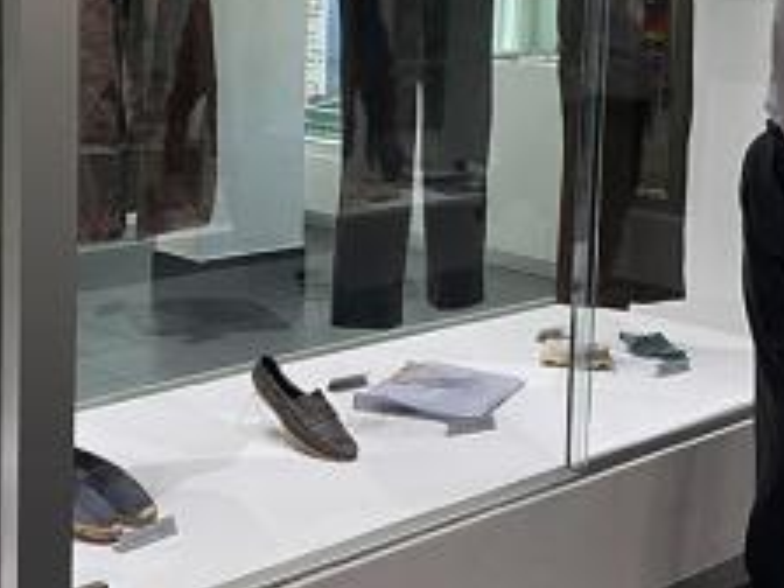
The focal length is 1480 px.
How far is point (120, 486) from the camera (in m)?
2.42
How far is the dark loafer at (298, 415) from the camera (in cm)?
292.0
